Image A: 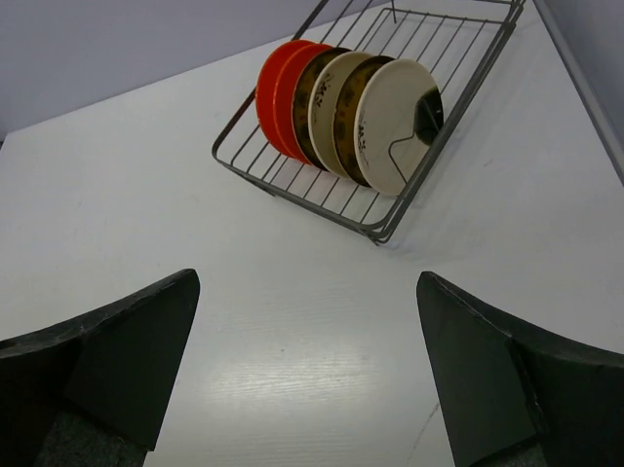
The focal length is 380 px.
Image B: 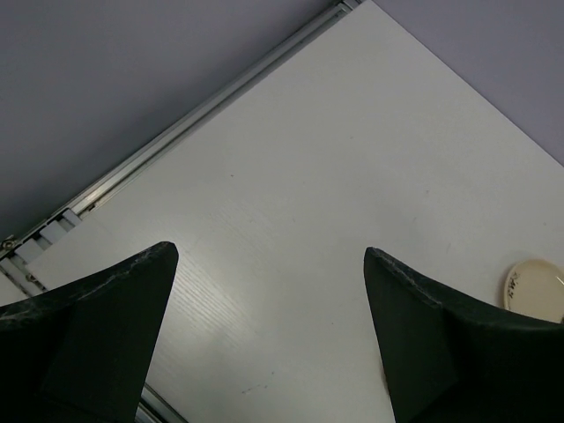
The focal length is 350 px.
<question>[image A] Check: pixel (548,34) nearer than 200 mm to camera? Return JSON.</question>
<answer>{"result": false}</answer>
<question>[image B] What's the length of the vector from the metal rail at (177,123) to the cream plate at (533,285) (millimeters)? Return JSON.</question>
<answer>{"result_mm": 568}</answer>
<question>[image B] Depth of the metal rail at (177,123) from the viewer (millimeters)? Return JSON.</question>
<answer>{"result_mm": 483}</answer>
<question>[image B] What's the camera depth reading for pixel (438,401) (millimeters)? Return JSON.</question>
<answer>{"result_mm": 78}</answer>
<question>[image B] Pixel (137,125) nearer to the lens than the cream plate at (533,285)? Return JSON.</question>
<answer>{"result": true}</answer>
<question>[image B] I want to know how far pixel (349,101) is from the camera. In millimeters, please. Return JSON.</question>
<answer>{"result_mm": 538}</answer>
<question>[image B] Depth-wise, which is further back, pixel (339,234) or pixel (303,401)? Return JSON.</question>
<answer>{"result": "pixel (339,234)"}</answer>
